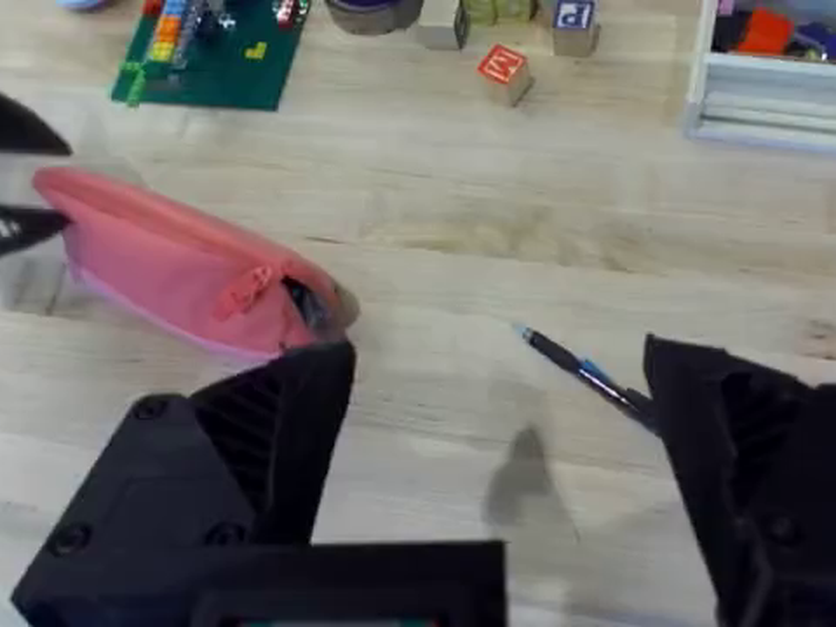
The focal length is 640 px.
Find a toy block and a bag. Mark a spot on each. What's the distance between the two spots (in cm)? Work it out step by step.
Toy block: at (505, 68), depth ~ 48.3 cm
Bag: at (227, 288), depth ~ 40.4 cm
Offset in the image plane ~ 24.5 cm
Depth offset = 48.3 - 40.4 = 7.9 cm
Straight-line distance = sqrt(offset in the image plane**2 + depth offset**2) = sqrt(24.5**2 + 7.9**2) = 25.7 cm
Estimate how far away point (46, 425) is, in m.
0.472
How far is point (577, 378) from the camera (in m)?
0.430
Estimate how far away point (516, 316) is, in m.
0.451
